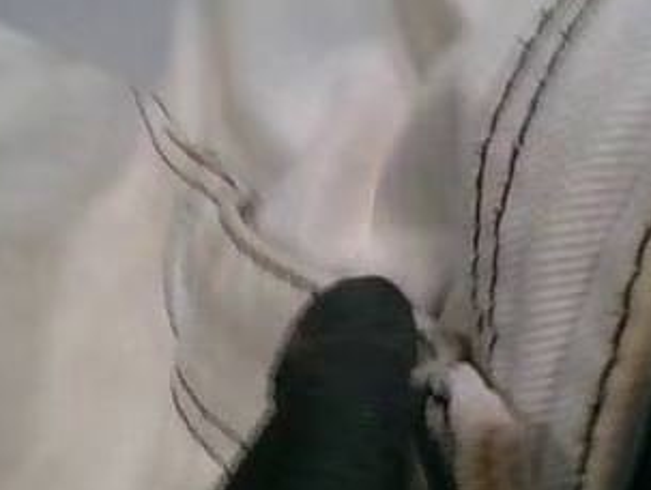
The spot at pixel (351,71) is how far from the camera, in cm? around 13.5 cm
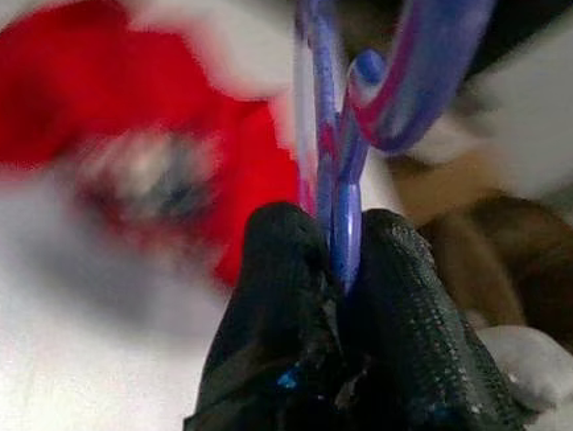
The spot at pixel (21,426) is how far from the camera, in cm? around 28.2 cm
